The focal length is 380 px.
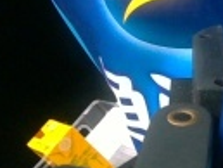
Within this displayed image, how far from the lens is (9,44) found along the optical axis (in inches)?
47.27

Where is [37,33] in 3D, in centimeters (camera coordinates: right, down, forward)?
(-22.5, -15.9, 122.8)

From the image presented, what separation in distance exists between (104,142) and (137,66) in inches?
17.39

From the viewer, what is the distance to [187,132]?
2.75 inches

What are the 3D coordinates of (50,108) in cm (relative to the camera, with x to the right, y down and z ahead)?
(-18.4, 7.3, 127.3)

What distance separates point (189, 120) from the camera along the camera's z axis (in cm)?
7.3

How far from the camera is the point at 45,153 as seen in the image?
443mm

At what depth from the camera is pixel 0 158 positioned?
122.2 centimetres

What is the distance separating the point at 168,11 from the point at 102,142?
1.538ft

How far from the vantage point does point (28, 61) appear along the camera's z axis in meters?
1.23

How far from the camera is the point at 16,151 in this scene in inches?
48.79

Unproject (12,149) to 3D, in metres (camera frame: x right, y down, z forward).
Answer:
(-0.284, 0.192, 1.234)

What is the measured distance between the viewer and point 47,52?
125.0 centimetres

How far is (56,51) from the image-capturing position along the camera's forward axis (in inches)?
49.62
